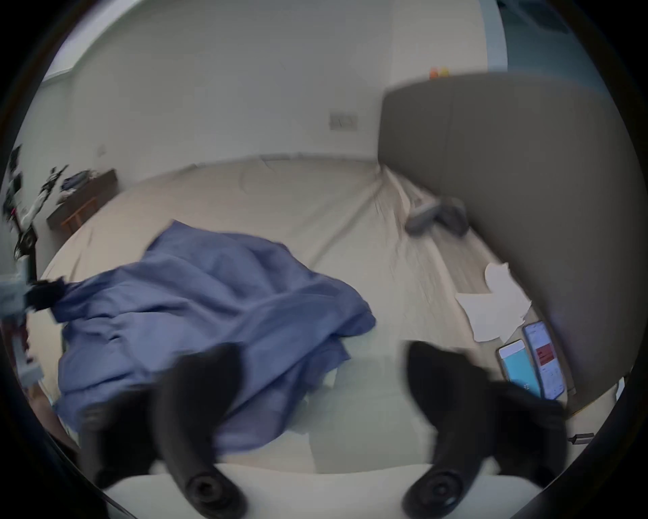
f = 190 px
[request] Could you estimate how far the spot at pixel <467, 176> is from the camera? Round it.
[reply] 0.40 meters
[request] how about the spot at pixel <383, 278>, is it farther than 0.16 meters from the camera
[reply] yes
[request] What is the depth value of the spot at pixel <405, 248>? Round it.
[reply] 0.36 meters
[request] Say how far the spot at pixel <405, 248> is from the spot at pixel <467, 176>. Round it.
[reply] 0.32 meters
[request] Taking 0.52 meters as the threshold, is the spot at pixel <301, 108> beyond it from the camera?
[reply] yes
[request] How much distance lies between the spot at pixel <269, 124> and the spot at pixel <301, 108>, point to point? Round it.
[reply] 0.22 meters
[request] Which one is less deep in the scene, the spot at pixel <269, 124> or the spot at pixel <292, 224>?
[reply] the spot at pixel <292, 224>
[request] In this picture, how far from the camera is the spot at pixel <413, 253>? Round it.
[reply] 0.35 meters
